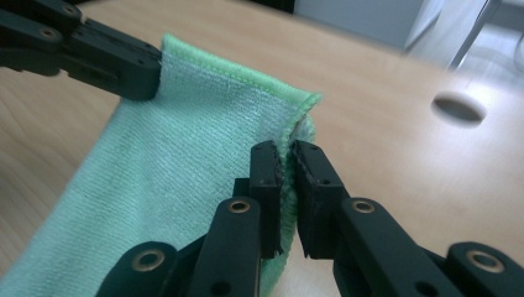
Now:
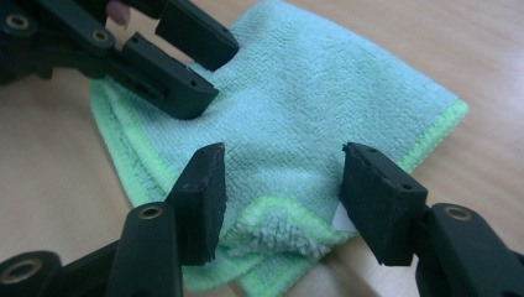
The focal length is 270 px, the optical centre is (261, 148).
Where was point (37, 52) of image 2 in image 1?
moved
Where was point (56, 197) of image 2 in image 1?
out of view
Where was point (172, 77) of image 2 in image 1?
moved
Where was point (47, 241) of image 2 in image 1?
out of view
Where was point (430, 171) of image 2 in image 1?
out of view
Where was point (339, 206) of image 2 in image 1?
out of view
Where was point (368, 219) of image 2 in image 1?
on the gripper
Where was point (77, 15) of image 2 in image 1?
moved
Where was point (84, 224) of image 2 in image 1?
out of view
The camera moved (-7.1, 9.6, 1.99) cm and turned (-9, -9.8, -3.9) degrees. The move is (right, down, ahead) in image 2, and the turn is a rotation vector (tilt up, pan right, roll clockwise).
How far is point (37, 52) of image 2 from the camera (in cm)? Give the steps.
Same point in image 1: it moved, so can't triangulate
Depth ≈ 9.1 cm
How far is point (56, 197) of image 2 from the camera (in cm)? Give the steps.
Same point in image 1: out of view, so can't triangulate
Depth ≈ 12.1 cm
